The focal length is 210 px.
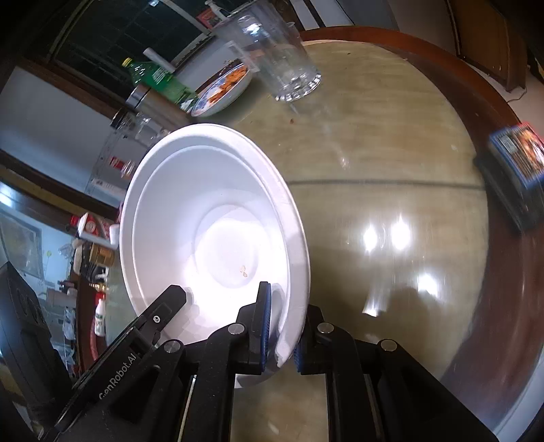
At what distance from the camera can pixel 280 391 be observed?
0.164 metres

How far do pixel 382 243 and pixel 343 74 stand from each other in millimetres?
286

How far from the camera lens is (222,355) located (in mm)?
62

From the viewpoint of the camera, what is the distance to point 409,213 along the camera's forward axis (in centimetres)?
15.7

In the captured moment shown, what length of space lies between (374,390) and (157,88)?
77.1 centimetres

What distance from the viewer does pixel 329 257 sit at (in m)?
0.187

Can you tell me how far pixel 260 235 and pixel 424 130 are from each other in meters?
0.206

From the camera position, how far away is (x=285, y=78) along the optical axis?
0.710 ft

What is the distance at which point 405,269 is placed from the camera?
0.478ft

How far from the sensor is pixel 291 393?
15.8 cm

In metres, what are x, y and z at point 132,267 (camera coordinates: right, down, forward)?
(-0.113, 0.026, 0.134)

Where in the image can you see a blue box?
(516, 159)

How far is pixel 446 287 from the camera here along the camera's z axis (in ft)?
0.397

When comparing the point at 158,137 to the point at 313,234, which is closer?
the point at 313,234

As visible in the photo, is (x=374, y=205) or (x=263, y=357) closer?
(x=263, y=357)

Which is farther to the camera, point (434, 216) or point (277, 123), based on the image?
point (277, 123)

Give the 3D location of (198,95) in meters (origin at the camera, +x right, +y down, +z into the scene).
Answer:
(-0.285, -0.501, 0.596)

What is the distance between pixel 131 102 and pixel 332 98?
0.434 meters
